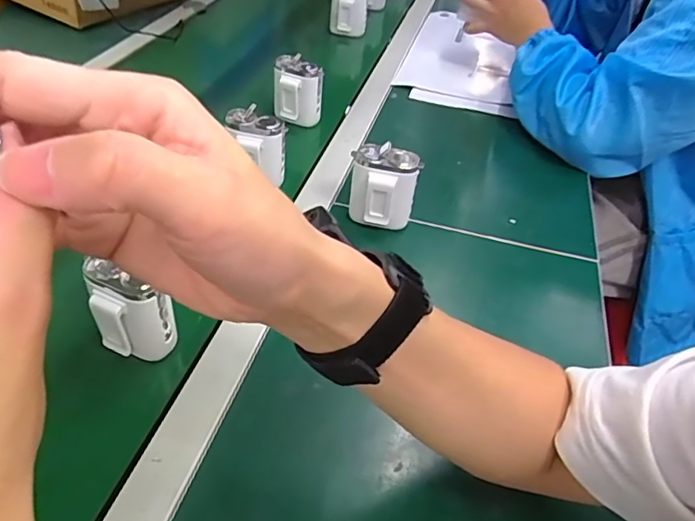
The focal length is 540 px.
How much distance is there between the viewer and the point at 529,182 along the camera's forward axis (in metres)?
0.71

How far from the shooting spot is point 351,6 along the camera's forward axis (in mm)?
1009

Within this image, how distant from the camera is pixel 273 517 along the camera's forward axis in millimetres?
369

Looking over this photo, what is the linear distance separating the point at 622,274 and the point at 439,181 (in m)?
0.36

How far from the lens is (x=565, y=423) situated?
1.041 feet

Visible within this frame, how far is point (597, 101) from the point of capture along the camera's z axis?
2.250 ft

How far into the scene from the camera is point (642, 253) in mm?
831

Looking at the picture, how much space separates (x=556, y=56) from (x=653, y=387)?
57.4cm

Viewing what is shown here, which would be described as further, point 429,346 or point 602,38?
point 602,38

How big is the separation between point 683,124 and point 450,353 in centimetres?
56.7

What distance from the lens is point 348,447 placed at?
1.316 ft

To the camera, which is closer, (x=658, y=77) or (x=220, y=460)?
(x=220, y=460)

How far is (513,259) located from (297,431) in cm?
31.3

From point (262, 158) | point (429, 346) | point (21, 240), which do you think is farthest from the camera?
point (262, 158)

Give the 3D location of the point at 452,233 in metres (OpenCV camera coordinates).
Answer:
(0.117, -0.030, 0.612)

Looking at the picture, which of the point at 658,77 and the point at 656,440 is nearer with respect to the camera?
the point at 656,440

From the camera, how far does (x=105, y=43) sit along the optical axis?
93.7cm

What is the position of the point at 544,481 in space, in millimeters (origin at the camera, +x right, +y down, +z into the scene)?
(123, 138, 345)

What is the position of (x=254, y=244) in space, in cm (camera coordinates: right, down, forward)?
(-3.0, -0.5, 17.0)

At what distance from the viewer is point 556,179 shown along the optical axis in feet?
2.35

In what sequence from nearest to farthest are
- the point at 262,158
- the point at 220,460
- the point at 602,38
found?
1. the point at 220,460
2. the point at 262,158
3. the point at 602,38

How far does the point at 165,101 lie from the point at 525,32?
32.43 inches

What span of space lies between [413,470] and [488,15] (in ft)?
2.39
